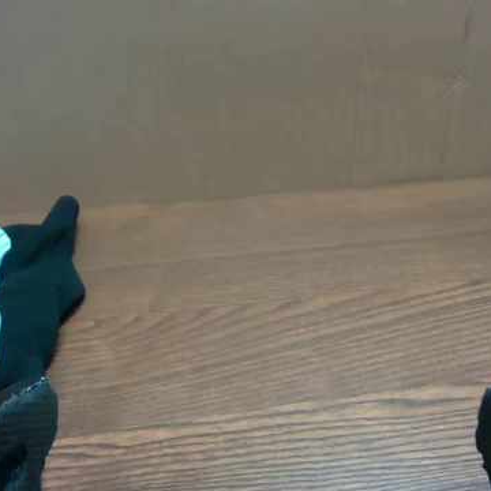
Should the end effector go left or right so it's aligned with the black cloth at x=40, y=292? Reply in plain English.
Should be left.
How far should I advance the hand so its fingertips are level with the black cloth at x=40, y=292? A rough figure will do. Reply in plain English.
Still 24 centimeters.
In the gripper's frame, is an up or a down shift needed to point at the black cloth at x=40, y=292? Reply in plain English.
It's down.
